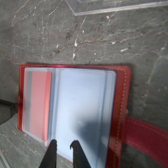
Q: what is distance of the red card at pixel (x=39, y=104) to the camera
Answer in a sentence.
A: The red card at pixel (x=39, y=104) is at a depth of 0.137 metres.
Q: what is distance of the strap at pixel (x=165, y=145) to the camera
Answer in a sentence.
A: The strap at pixel (x=165, y=145) is at a depth of 0.087 metres.
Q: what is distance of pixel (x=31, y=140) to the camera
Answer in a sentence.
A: Pixel (x=31, y=140) is at a depth of 0.159 metres.
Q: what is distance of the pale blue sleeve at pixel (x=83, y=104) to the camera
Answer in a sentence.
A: The pale blue sleeve at pixel (x=83, y=104) is at a depth of 0.110 metres.
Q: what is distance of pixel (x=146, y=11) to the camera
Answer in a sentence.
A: Pixel (x=146, y=11) is at a depth of 0.098 metres.
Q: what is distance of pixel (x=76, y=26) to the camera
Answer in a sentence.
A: Pixel (x=76, y=26) is at a depth of 0.126 metres.
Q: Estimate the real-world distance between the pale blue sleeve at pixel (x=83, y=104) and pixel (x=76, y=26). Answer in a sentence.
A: A string stretched from the pale blue sleeve at pixel (x=83, y=104) to pixel (x=76, y=26) would measure 0.086 metres.
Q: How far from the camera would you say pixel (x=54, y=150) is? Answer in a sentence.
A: The range from the camera to pixel (x=54, y=150) is 0.076 metres.
